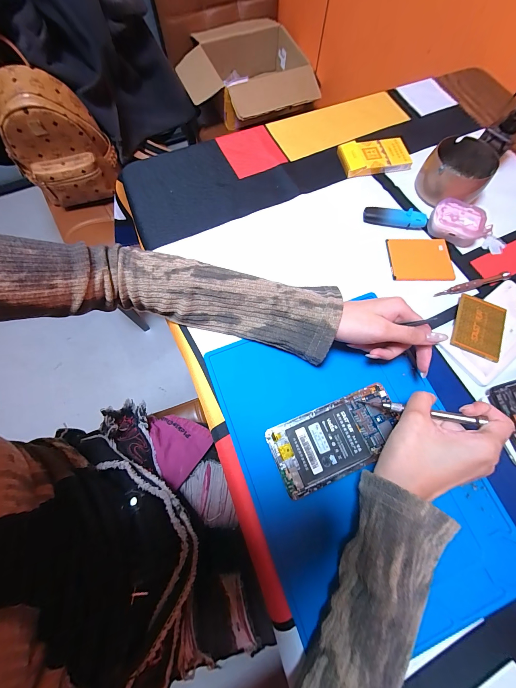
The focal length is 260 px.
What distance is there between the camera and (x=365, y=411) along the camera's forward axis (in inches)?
11.01

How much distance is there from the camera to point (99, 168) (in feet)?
2.19

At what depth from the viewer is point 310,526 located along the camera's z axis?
24.8cm

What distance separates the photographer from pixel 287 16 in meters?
0.94

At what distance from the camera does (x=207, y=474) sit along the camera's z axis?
0.42m

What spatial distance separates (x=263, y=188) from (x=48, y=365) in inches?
46.12

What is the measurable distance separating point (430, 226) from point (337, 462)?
339mm

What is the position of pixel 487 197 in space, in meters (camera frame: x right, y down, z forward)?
(0.340, -0.217, 0.385)

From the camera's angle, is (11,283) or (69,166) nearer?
(11,283)

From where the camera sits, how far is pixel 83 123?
61.6cm

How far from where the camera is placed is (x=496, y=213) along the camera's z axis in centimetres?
37.6

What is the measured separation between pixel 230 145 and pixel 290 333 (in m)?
0.34

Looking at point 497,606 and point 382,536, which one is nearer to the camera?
point 382,536

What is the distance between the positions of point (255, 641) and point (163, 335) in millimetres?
966

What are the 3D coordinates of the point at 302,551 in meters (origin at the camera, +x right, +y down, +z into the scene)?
(0.041, 0.192, 0.241)

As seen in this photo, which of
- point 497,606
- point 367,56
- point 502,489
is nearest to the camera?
point 497,606

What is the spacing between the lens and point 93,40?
22.43 inches

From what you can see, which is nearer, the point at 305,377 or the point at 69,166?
the point at 305,377

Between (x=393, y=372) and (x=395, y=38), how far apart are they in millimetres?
1376

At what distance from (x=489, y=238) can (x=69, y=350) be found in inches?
53.57

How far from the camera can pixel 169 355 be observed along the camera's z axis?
42.60 inches

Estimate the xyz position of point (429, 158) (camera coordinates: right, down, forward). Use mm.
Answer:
(244, -264, 369)

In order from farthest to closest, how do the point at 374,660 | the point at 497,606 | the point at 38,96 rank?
the point at 38,96
the point at 497,606
the point at 374,660
